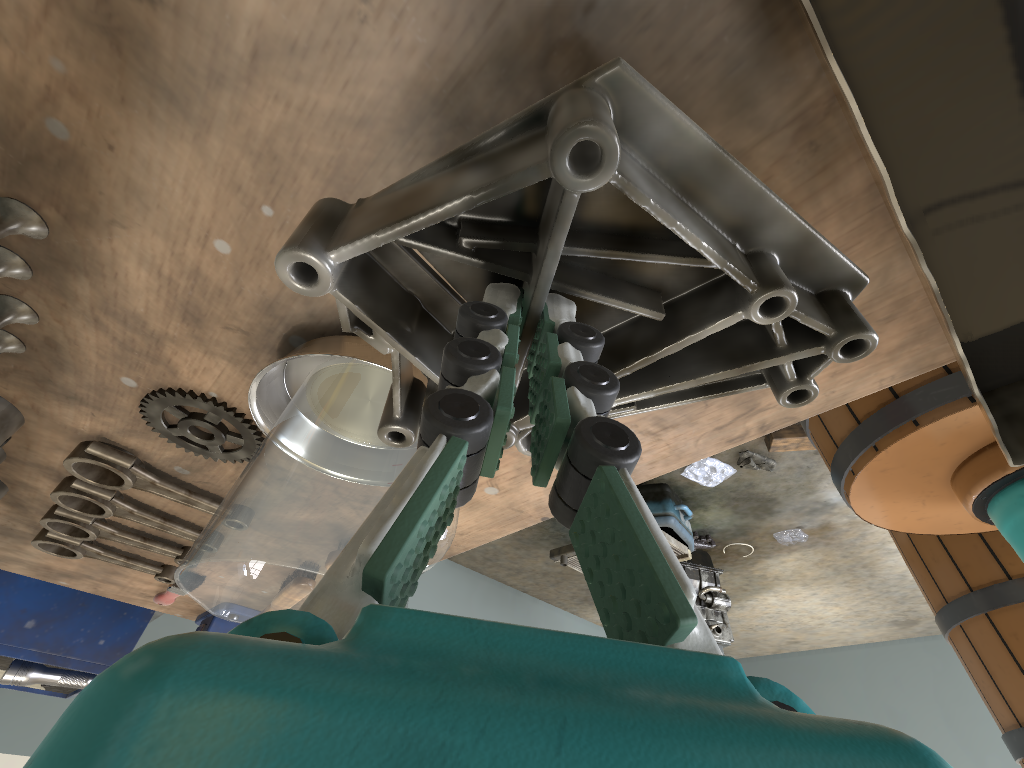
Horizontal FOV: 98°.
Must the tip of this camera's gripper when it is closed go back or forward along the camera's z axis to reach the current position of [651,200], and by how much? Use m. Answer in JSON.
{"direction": "back", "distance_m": 0.032}

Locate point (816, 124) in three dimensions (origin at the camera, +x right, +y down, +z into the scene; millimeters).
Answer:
(136, -116, 200)

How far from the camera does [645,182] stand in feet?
0.400

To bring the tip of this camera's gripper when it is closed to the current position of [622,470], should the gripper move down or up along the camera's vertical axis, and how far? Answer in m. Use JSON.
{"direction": "down", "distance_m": 0.032}

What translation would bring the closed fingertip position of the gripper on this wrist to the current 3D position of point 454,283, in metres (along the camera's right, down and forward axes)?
(-0.025, -0.022, 0.014)

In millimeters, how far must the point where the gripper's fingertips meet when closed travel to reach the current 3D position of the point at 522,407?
41

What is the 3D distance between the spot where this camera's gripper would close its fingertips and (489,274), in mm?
29

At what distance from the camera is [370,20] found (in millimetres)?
186

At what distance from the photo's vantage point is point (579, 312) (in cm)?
17.0

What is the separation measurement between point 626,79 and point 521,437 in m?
0.134

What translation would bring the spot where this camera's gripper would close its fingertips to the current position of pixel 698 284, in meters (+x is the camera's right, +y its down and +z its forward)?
(0.062, -0.021, 0.010)

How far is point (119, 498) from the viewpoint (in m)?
0.511

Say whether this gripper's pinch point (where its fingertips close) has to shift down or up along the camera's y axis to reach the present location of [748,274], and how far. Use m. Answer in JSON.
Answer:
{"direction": "up", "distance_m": 0.019}

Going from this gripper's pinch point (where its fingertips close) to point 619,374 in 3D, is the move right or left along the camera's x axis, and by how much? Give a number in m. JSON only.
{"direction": "right", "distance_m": 0.035}

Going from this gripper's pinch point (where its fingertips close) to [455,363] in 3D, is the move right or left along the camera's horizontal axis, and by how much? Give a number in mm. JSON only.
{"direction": "left", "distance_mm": 18}

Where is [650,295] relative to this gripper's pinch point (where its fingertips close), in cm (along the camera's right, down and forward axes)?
(4.5, -1.7, 0.9)

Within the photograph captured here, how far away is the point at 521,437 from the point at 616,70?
0.443ft

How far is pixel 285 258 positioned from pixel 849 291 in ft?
0.610

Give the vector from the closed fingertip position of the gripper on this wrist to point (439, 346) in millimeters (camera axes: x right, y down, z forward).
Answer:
(-32, 0, 22)

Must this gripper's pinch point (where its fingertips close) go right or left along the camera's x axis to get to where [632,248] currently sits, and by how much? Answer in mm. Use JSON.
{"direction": "right", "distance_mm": 34}
